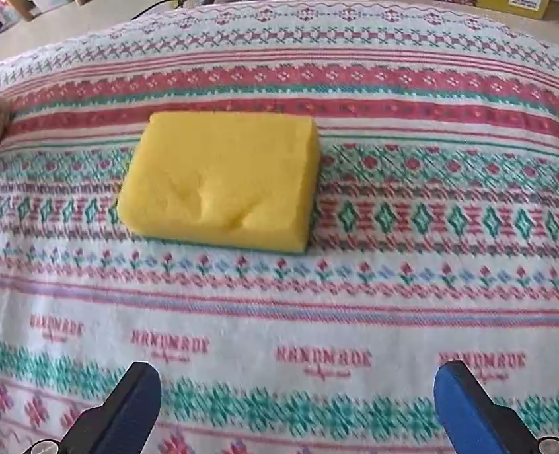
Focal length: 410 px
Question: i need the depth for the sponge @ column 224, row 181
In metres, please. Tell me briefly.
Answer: I'd say 0.173 metres.

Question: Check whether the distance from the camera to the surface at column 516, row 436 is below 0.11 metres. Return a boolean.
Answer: True

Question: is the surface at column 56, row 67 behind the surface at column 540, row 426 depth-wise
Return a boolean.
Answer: True

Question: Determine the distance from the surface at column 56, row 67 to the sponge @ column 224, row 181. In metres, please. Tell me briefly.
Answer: Approximately 0.218 metres.

